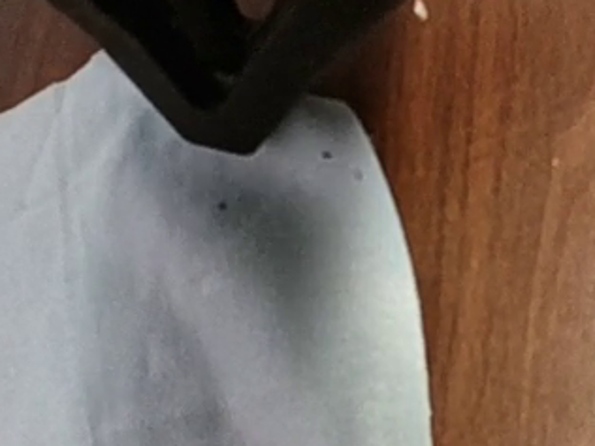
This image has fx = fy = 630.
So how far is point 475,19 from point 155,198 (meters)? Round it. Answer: The real-world distance between point 475,19 and point 155,198 is approximately 0.07 metres.
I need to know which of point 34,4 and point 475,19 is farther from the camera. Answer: Ranking point 34,4 and point 475,19 by depth, the farther comes out as point 34,4.
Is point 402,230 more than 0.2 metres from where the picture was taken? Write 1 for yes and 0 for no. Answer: 0
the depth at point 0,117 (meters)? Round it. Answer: The distance between the lens and point 0,117 is 0.15 metres.
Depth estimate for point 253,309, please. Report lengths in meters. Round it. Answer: The distance between the lens and point 253,309 is 0.11 metres.
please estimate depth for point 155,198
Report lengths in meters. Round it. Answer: In this image, the depth of point 155,198 is roughly 0.13 metres.
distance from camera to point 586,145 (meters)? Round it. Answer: Measured from the camera, point 586,145 is 0.10 metres away.
